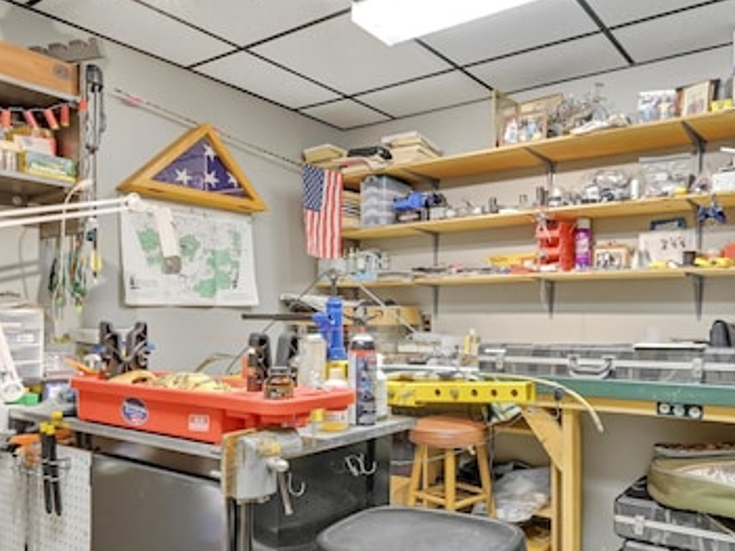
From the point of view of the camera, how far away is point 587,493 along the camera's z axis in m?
3.13

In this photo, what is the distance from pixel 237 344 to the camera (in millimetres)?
3672

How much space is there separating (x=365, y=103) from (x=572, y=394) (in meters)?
2.30

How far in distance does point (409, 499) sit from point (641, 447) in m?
1.25

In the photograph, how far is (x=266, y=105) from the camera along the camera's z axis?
3.90 metres

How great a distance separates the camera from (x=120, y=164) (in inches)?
126

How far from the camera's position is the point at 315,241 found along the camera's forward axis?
3743 mm

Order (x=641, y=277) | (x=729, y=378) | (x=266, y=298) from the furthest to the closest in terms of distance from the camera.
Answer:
(x=266, y=298)
(x=641, y=277)
(x=729, y=378)

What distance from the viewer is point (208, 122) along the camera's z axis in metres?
3.58

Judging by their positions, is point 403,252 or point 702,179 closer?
point 702,179

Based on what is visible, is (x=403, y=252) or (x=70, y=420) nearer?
(x=70, y=420)

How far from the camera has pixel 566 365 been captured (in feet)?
8.91

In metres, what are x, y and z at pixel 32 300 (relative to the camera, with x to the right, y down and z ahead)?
(-1.39, 0.12, 2.71)

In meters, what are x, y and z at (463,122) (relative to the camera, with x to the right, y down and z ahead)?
(0.62, -0.94, 3.80)

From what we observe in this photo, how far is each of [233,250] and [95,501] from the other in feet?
6.46

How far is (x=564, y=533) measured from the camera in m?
2.57

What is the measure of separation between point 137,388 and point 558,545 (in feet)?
7.09

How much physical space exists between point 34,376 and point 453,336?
2.12m

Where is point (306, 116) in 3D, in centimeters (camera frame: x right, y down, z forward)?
(-38, -103, 416)

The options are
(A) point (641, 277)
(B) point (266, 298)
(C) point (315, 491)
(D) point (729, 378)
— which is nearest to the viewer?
(C) point (315, 491)

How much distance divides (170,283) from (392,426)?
75.9 inches

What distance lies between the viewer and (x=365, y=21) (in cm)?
267

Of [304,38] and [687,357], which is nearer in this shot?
[687,357]
